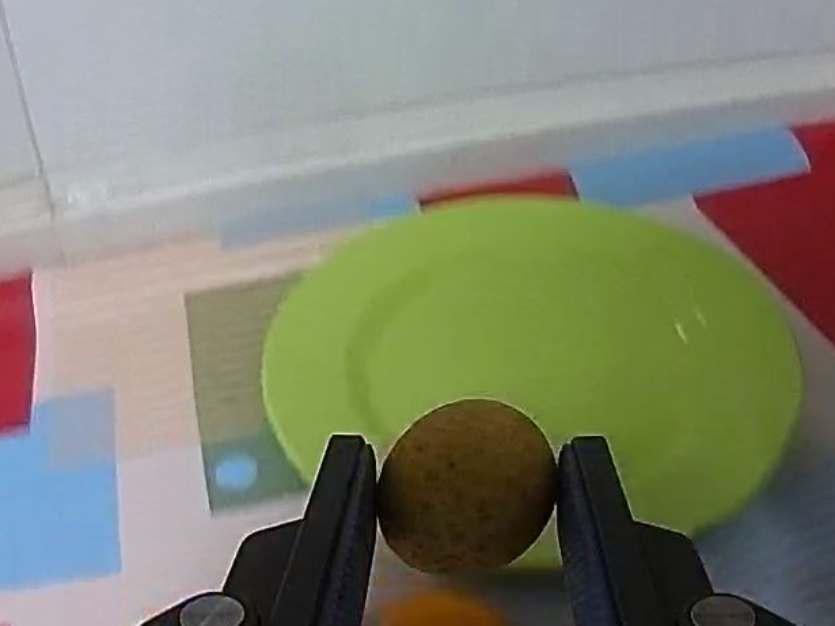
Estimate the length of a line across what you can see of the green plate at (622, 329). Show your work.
Physical size ≈ 22.1 cm
Edges: (275, 316), (801, 391)
Size in the image = √((801 - 275)² + (391 - 316)²) = 531 px
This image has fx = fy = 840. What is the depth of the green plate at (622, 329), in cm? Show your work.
Distance from the camera = focal length × physical size / size in the image = 840 × 22.1 / 531 = 35.0 cm
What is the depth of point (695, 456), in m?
0.293
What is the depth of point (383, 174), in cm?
42.9
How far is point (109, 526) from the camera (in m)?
0.280
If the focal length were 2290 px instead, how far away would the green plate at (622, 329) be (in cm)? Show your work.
Distance from the camera = focal length × physical size / size in the image = 2290 × 22.1 / 531 = 95.3 cm
